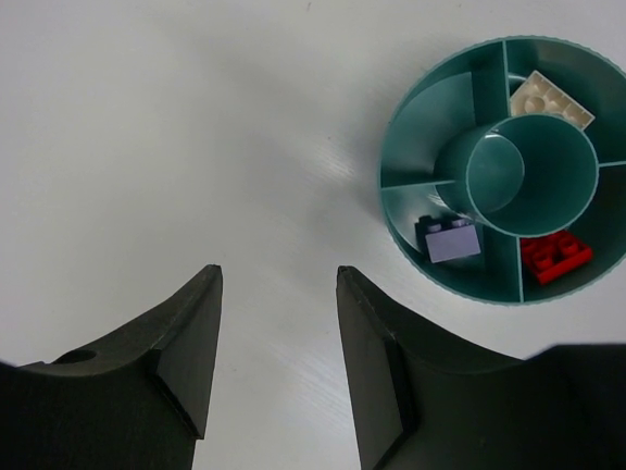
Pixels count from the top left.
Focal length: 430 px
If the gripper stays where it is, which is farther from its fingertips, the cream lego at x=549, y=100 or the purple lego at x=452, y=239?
the cream lego
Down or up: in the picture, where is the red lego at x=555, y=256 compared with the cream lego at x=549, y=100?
down
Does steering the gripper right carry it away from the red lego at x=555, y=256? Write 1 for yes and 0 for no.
0
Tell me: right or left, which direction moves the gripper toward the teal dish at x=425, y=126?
right
